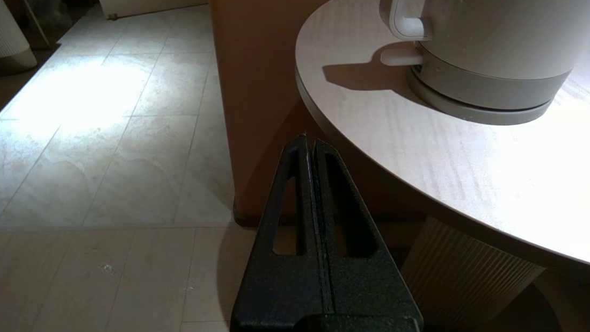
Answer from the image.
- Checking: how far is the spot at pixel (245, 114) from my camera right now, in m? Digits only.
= 0.842
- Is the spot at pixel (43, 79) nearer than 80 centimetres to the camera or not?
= no
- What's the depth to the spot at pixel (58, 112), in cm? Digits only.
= 152.2
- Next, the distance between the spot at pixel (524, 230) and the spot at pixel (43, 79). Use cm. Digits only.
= 210.8
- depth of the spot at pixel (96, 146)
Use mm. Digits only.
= 1372
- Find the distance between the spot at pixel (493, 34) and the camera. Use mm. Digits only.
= 284
